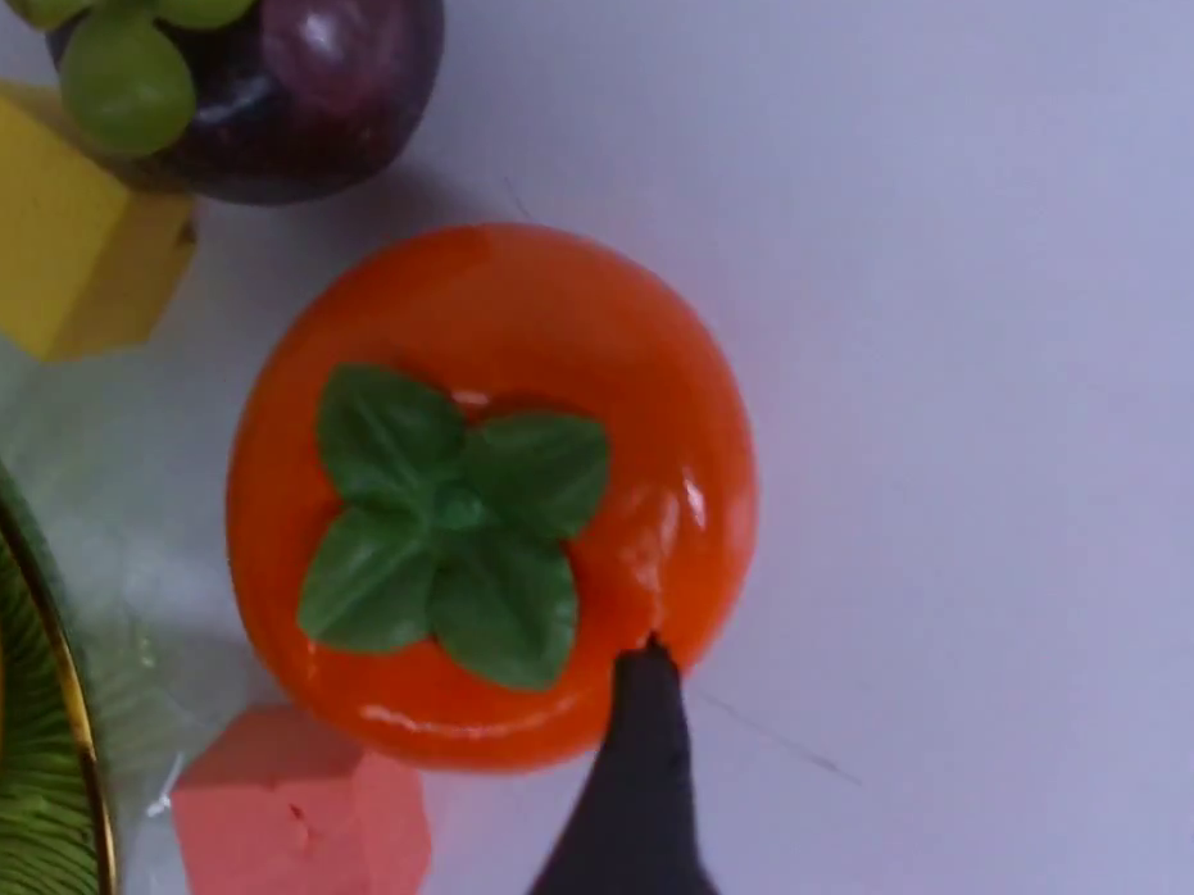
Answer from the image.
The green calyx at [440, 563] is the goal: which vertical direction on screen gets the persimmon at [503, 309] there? down
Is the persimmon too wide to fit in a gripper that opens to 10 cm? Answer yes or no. no
